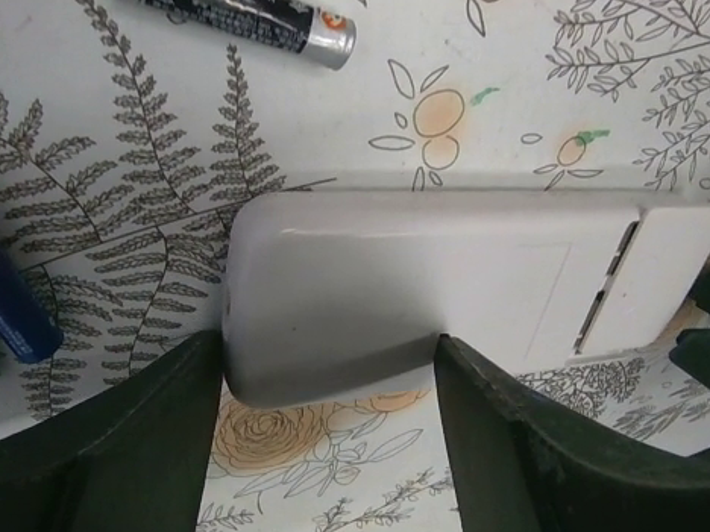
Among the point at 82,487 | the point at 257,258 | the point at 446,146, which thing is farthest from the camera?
the point at 446,146

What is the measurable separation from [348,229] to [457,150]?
38 mm

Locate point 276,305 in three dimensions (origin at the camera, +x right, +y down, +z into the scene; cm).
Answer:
(-1.7, 0.9, 12.8)

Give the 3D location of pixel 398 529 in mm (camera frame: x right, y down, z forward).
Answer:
(17, 102, 227)

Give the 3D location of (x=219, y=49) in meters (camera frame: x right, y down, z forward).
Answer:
(-0.026, -0.041, 0.113)

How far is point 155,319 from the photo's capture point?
0.139 metres

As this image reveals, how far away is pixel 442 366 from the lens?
0.449 ft

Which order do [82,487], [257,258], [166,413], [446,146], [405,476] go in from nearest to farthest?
[82,487] → [166,413] → [257,258] → [446,146] → [405,476]

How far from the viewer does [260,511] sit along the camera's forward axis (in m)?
0.191

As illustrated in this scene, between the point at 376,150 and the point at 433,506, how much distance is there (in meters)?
0.152

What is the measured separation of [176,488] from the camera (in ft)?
0.348

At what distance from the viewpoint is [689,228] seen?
0.540 ft

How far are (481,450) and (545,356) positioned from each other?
76 millimetres

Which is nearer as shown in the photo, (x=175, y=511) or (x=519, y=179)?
(x=175, y=511)

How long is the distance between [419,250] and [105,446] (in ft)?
0.261

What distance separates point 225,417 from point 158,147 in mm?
80

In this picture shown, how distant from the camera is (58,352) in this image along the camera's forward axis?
13.5 centimetres

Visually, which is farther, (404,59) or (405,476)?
(405,476)

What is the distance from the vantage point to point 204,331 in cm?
14.1

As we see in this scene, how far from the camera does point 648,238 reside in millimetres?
160

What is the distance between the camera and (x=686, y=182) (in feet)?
0.590

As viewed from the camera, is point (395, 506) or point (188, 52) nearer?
point (188, 52)

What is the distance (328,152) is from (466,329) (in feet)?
0.189
